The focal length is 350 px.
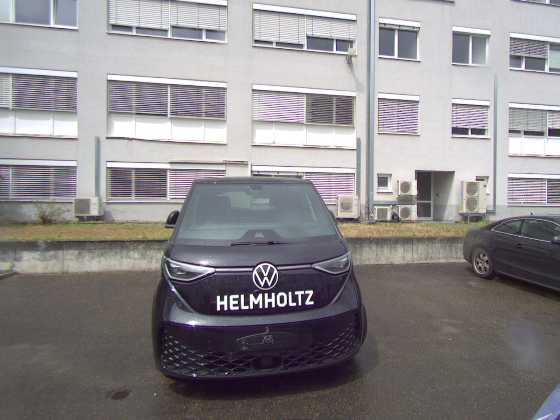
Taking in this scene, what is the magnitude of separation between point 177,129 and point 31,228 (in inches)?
223

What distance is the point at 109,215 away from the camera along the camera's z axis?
12981 millimetres

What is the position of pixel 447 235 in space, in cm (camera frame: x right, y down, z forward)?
(440, 64, 890)

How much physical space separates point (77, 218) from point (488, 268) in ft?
42.6

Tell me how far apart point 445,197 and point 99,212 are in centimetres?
1426

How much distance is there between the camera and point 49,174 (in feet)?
41.8

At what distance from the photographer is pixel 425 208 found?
1741 centimetres

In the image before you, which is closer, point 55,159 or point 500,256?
point 500,256

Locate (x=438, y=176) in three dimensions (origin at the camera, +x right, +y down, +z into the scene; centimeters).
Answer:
(753, -152, 1616)

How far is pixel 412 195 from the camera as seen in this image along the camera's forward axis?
14.2 metres

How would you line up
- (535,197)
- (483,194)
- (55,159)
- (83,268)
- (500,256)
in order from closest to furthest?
(500,256) → (83,268) → (55,159) → (483,194) → (535,197)

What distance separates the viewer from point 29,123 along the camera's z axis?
41.9 ft

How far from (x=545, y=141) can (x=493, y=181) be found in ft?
11.0

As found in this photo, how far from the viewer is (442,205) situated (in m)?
15.8

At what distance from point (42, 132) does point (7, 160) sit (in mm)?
1447

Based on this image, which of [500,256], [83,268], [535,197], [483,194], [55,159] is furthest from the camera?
[535,197]

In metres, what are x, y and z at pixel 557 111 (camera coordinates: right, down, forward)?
(12.82, -4.39, 15.41)

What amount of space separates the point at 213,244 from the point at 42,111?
12.9 metres

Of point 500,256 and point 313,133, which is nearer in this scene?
point 500,256

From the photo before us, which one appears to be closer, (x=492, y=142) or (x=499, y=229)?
(x=499, y=229)

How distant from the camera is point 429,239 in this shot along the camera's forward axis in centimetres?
878

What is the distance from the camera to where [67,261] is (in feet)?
25.2

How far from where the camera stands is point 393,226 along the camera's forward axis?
11849 millimetres
